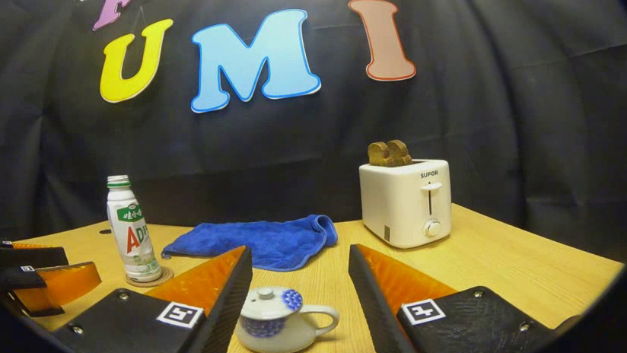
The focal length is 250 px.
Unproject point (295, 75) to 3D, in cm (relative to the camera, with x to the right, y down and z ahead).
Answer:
(-4.4, -30.4, 59.6)

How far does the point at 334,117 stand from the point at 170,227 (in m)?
0.602

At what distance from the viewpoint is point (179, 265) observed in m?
0.399

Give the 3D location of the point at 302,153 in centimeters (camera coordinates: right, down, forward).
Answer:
(-2.8, -6.8, 63.0)

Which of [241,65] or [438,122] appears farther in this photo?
[438,122]

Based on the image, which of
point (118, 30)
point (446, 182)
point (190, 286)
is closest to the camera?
point (190, 286)

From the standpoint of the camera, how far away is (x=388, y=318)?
0.245 feet

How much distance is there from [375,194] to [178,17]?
854 millimetres

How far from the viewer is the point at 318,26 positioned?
588mm

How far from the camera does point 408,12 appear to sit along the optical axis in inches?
23.78

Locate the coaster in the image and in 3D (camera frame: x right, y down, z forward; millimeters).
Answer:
[148,280], at (-255, 203, 292)

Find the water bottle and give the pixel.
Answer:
(133, 230)

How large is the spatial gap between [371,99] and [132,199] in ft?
2.038

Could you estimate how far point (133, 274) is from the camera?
10.94 inches

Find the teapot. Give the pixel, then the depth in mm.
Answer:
(280, 319), 164 mm

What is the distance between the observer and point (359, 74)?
0.617 metres

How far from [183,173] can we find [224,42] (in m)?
0.450

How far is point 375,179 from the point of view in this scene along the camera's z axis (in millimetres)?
474

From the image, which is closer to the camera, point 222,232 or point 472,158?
point 222,232

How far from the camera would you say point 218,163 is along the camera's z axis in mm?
618
